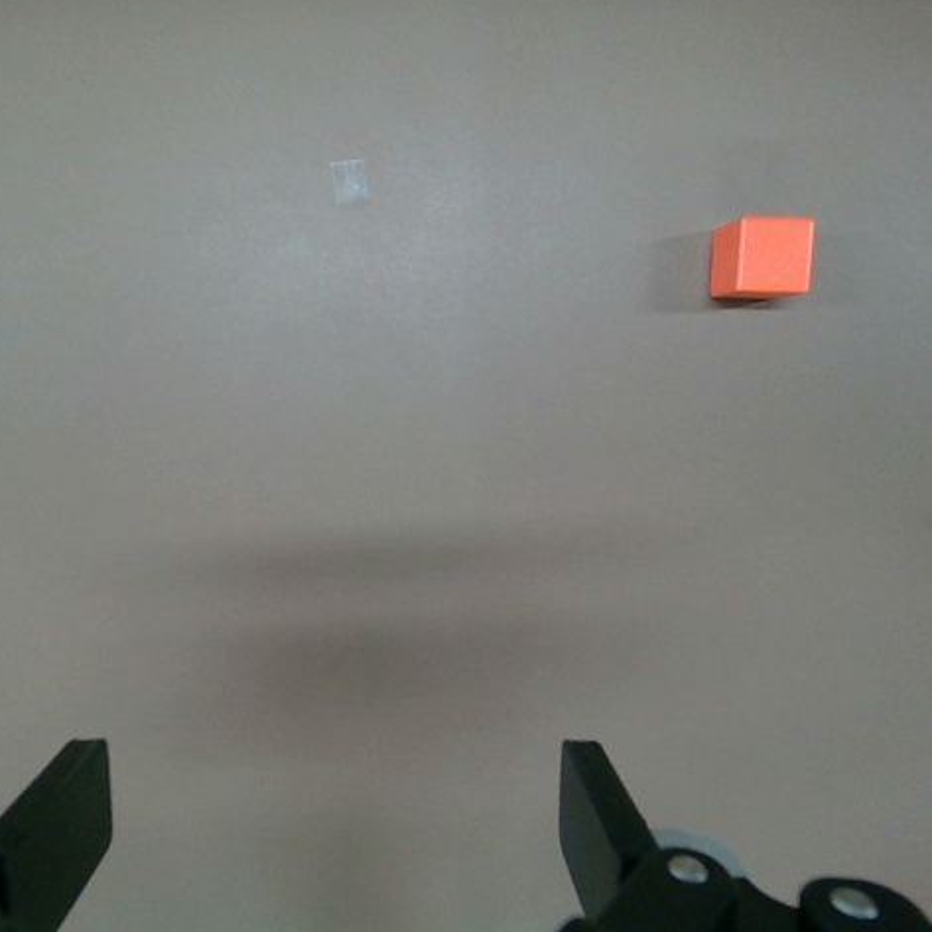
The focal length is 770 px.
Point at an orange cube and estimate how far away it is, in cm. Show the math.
Location: (763, 259)
Edges: (761, 215), (761, 300)
Apparent size = 300 - 215 = 85 px
True size ≈ 5.6 cm
Depth = focal length × true size / apparent size = 770 × 5.6 / 85 = 50.7 cm
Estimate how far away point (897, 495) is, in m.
0.576
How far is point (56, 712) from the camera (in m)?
0.609
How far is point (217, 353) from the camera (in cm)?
57.0
